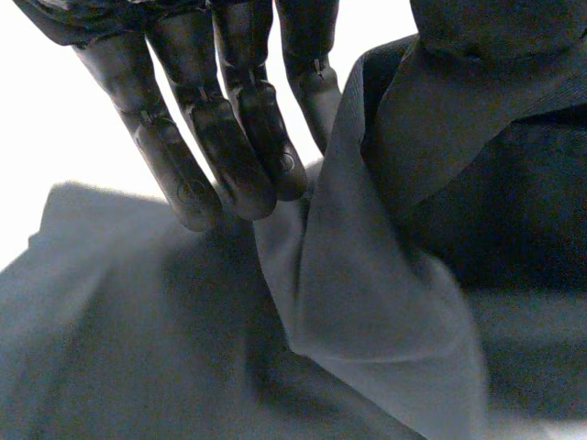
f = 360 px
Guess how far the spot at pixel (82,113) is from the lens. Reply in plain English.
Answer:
It's 59.2 centimeters away.
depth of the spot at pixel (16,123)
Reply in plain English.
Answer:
It's roughly 58.5 centimeters from the lens.
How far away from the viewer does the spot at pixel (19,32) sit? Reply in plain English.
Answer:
55.7 centimeters from the camera.
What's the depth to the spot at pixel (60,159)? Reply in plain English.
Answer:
It's roughly 60.6 centimeters from the lens.
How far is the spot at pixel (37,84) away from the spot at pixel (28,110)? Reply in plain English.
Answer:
Straight line: 4.5 centimeters.
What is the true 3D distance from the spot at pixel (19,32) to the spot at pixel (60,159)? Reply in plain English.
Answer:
Just about 19.7 centimeters.
